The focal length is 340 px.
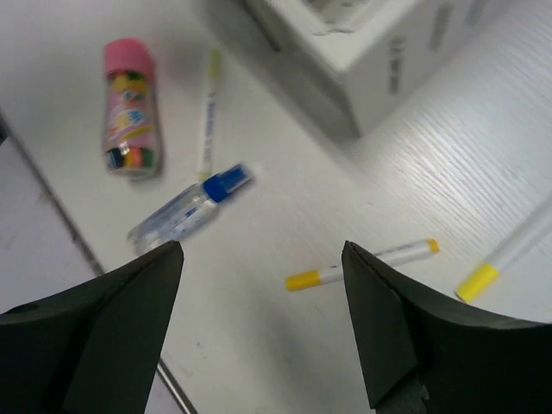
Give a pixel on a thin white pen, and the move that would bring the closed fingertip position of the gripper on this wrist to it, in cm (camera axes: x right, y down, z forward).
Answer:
[207,117], offset (-5.9, -10.6, 16.9)

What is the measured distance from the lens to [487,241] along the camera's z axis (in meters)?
0.243

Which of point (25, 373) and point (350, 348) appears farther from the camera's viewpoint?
point (350, 348)

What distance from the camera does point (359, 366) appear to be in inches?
10.60

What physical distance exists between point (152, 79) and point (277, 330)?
26.7 centimetres

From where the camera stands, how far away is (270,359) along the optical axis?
0.962 feet

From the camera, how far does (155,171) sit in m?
0.337

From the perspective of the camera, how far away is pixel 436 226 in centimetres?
25.4

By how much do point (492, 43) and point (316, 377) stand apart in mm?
292

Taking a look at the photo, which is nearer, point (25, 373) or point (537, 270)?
point (25, 373)

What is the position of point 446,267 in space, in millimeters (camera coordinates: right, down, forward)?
(127, 42, 251)

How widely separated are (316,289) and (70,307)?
22.5 centimetres

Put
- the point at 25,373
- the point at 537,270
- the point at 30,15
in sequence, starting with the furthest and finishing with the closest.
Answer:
the point at 30,15 → the point at 537,270 → the point at 25,373

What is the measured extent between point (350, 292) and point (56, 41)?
0.444m

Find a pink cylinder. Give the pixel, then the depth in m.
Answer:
(130, 109), 0.303 m

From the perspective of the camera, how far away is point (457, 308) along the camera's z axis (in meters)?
0.078

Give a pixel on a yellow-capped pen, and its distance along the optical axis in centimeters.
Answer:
(330, 274), 27.6 centimeters

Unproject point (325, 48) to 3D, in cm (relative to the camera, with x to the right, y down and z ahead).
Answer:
(2.3, -7.5, 15.4)

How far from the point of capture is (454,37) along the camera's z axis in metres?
0.214

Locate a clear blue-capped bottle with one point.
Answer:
[185,210]

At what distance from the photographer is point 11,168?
1.308ft
